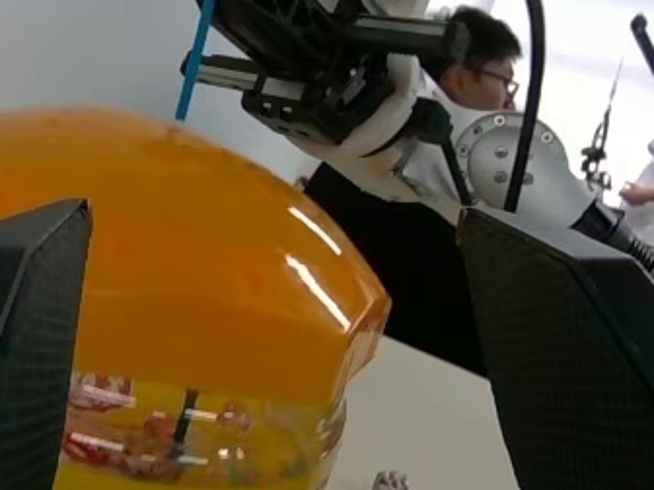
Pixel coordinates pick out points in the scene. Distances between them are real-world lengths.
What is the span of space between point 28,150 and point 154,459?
0.072m

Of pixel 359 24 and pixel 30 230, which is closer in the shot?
pixel 30 230

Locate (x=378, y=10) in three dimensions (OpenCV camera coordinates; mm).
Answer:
(21, -96, 315)

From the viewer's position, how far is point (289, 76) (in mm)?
317

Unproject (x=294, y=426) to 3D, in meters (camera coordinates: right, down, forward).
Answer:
(-0.007, 0.037, 0.163)

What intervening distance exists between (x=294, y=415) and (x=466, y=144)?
0.274 metres

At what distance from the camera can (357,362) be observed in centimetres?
18.7

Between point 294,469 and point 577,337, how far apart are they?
0.330 feet

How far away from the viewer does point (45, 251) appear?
78mm

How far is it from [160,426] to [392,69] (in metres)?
0.209

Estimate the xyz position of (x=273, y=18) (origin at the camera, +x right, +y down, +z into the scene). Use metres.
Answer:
(-0.020, -0.086, 0.286)

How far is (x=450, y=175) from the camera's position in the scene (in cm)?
40.1

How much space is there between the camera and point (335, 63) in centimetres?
30.7

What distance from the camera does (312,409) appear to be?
166 mm

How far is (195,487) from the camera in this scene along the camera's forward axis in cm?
15.0

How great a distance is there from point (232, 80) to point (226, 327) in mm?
197

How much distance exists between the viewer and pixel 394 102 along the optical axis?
322mm

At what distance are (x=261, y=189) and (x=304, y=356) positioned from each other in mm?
46

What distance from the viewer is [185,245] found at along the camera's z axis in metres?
0.155
